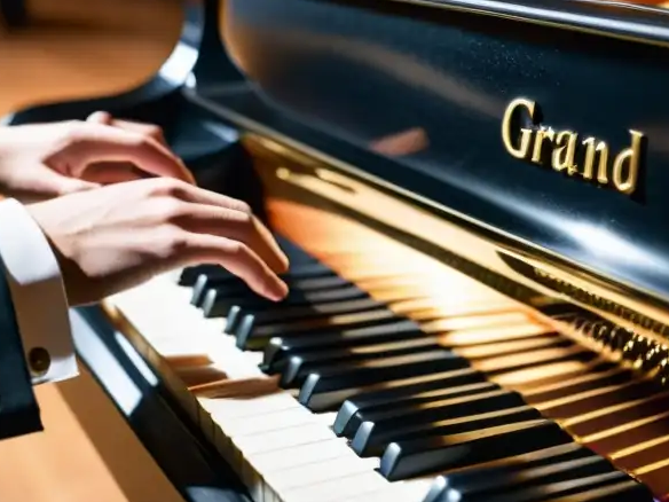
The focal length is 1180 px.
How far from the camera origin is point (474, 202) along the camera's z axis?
129 cm

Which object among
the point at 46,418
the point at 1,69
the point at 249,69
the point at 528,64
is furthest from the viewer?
the point at 1,69

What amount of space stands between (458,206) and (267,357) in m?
0.26

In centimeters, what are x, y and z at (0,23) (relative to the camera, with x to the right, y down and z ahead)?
(-268, -183, 946)

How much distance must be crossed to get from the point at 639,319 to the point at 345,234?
51cm

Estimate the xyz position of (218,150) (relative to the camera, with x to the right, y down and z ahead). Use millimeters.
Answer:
(-175, -151, 1781)

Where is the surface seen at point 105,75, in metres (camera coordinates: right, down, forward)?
(-1.37, -1.05, 7.07)

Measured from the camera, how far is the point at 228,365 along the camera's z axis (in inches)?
51.6

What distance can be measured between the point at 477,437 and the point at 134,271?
338 mm

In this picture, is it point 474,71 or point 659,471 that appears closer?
point 659,471

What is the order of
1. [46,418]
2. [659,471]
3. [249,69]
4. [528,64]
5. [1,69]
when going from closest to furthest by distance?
[659,471] → [528,64] → [249,69] → [46,418] → [1,69]

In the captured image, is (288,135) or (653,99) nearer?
(653,99)

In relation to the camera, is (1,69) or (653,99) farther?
(1,69)

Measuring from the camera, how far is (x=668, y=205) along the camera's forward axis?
1.05 m

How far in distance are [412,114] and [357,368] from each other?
0.37 m

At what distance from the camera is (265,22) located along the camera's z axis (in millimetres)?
1803

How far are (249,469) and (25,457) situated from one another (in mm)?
1962

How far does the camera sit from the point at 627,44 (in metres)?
1.09

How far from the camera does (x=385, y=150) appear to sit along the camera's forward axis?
4.91 feet

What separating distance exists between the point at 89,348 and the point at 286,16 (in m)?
0.57

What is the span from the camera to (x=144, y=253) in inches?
41.5

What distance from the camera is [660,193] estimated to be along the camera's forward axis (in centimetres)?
106

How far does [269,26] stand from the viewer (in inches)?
70.6
